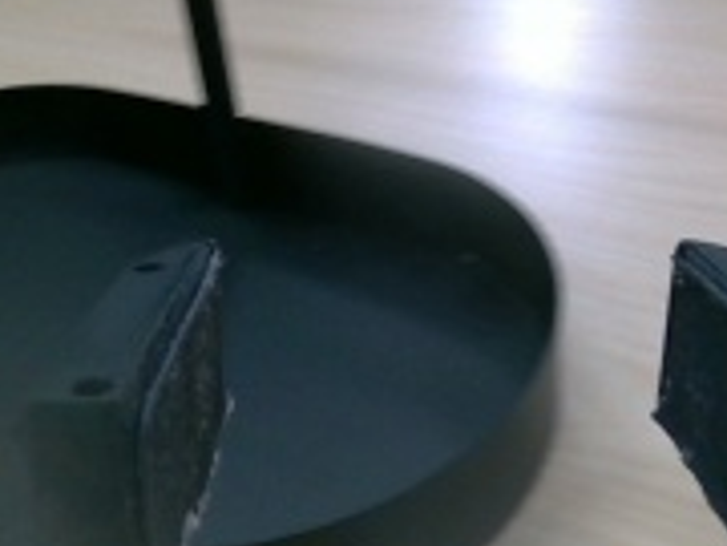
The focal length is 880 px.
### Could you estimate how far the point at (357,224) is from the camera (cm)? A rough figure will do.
29 centimetres

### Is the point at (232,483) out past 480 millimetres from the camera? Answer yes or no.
No

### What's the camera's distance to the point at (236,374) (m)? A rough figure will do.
0.24 metres

